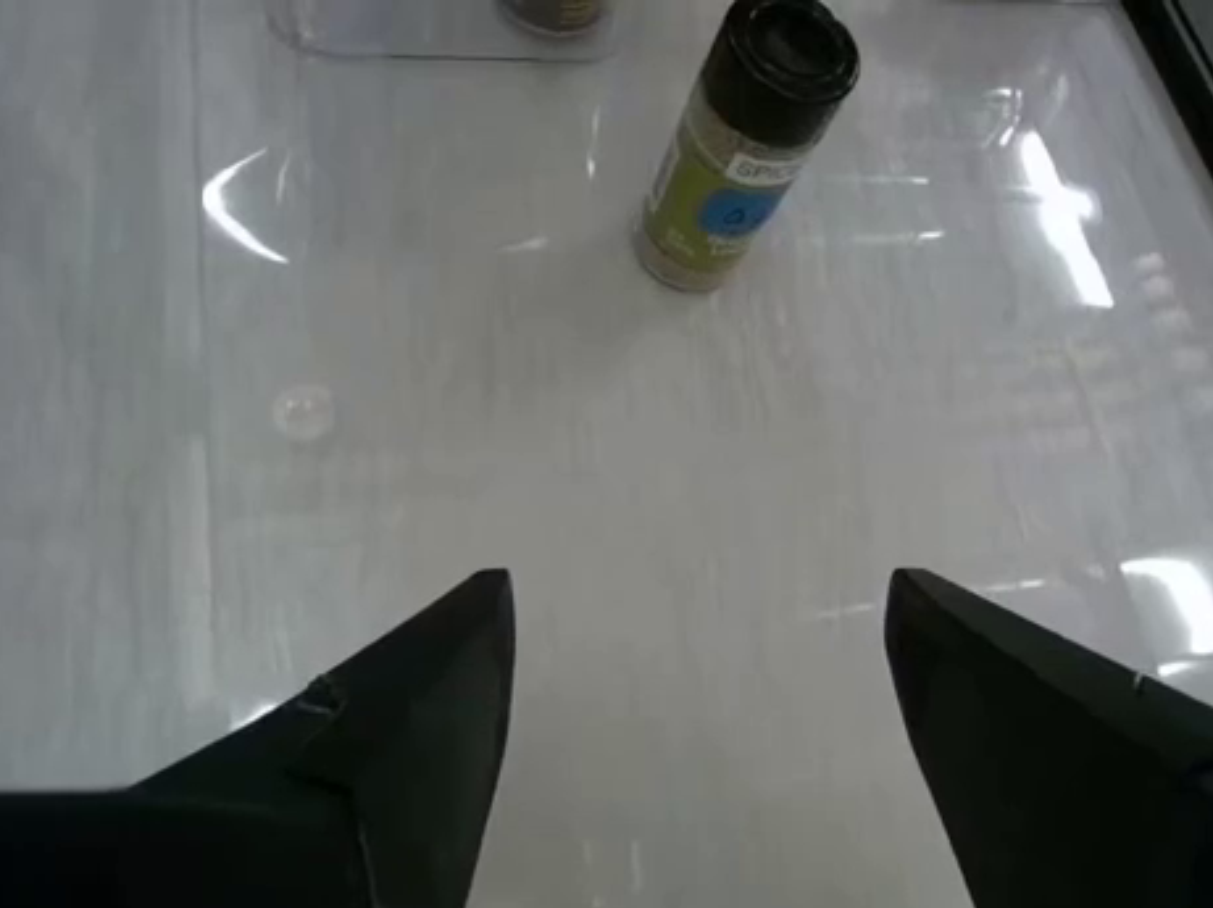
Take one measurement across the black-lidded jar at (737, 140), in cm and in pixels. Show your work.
True size ≈ 4.2 cm
Opposite edges: (682, 113), (798, 170)
Size in pixels = √((798 - 682)² + (170 - 113)²) = 129 px
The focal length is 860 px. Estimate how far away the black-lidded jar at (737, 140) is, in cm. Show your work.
Distance from the camera = focal length × true size / size in pixels = 860 × 4.2 / 129 = 28.0 cm
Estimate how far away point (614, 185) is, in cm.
35.2
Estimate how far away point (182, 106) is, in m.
0.312
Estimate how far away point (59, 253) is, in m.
0.281
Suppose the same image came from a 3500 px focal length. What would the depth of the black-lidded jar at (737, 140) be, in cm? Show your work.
Distance from the camera = focal length × true size / size in pixels = 3500 × 4.2 / 129 = 114.0 cm
